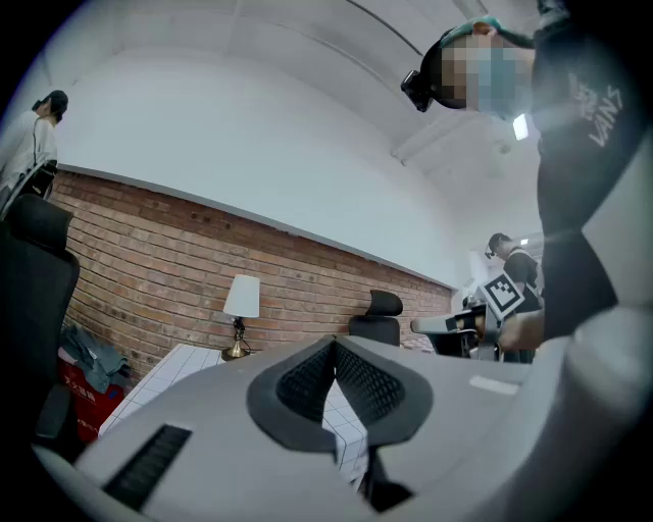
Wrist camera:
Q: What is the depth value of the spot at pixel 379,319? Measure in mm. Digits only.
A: 1040
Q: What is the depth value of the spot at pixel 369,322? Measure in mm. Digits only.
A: 980
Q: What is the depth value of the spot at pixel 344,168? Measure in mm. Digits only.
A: 1072
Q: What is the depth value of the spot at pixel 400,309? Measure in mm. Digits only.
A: 1040
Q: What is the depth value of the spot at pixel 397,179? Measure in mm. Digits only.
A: 1474
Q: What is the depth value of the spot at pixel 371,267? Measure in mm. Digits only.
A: 1225
